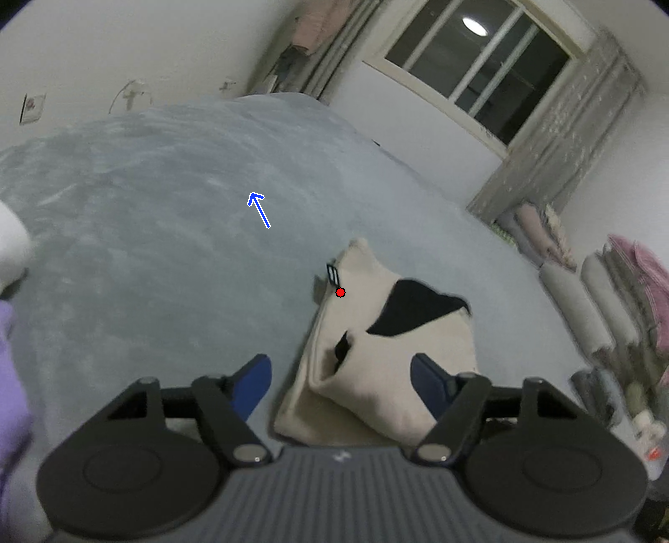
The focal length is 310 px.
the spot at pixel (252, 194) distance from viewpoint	35.7 centimetres
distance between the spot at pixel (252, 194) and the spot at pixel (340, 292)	17.7 centimetres
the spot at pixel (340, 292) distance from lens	28.2 centimetres
